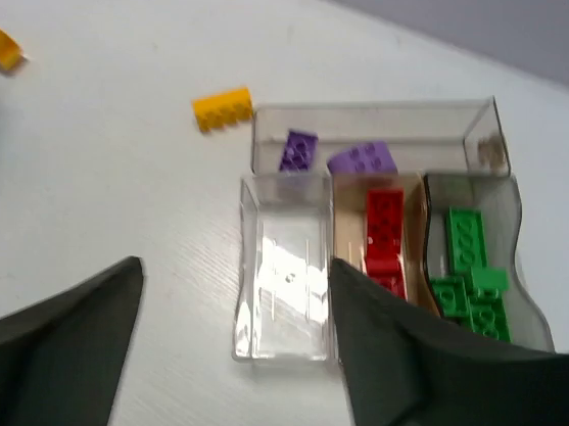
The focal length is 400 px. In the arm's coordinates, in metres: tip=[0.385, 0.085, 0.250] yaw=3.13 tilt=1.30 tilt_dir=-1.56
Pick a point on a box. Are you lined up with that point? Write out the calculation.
Box: pixel (374, 109)
Spot straight below the gripper: (263, 345)
Error right in the image ~ 0.112 m
Error up in the image ~ 0.212 m
Image right, in the arm's axes = (cos(yaw), sin(yaw)) = (cos(3.13), sin(3.13)) = (-1.000, 0.012)
Image up, in the arm's axes = (-sin(yaw), cos(yaw)) = (-0.012, -1.000)
Move = error right * image right + error up * image up = 0.112 * (-1.000, 0.012) + 0.212 * (-0.012, -1.000) = (-0.115, -0.211) m
Target = tip + move = (0.385, 0.085) + (-0.115, -0.211) = (0.270, -0.126) m
Distance to move = sqrt((-0.115)**2 + (-0.211)**2) = 0.240 m
Lined up (within 0.02 m)? 0.240 >= 0.02, so no
